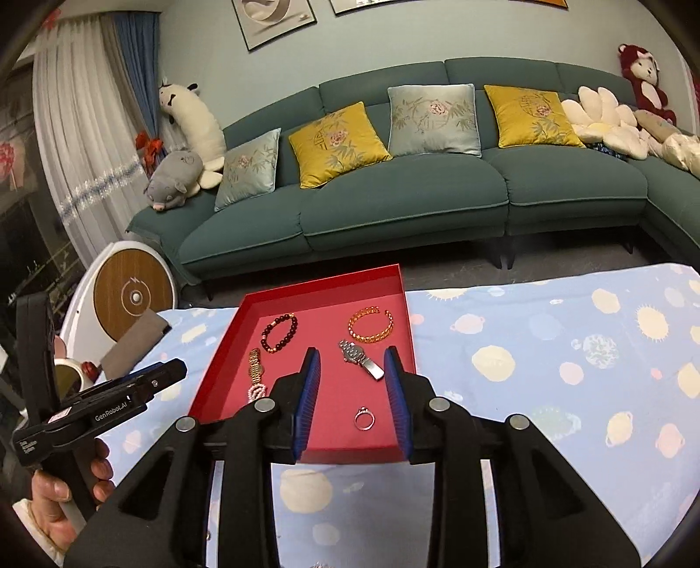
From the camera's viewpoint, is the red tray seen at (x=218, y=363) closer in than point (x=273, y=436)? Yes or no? No
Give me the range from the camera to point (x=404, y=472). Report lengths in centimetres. 18.2 centimetres
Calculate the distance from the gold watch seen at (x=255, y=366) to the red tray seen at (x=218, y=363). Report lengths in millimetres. 49 millimetres
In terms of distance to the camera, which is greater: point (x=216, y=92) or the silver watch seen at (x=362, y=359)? Point (x=216, y=92)
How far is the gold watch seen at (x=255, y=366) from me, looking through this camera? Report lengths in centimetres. 32.3 centimetres
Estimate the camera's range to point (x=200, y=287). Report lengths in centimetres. 148.6 centimetres
